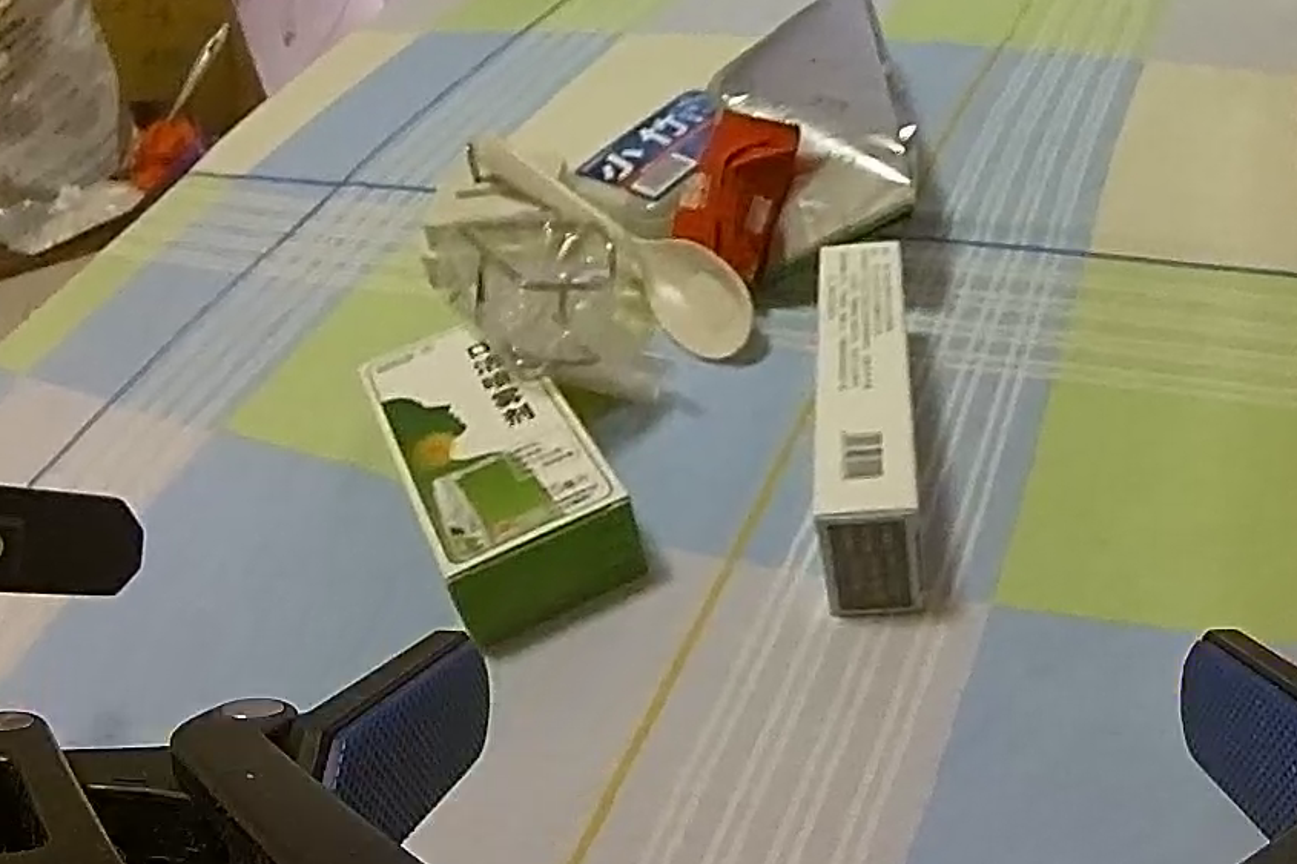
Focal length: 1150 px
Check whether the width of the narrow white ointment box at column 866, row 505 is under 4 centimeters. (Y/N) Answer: Y.
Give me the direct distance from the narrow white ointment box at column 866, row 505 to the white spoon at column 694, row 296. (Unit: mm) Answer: Looks like 148 millimeters.
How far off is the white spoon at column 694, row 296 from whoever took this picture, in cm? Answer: Its depth is about 41.0 centimeters.
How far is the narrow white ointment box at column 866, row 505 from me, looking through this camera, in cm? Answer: It's about 28.7 centimeters away.
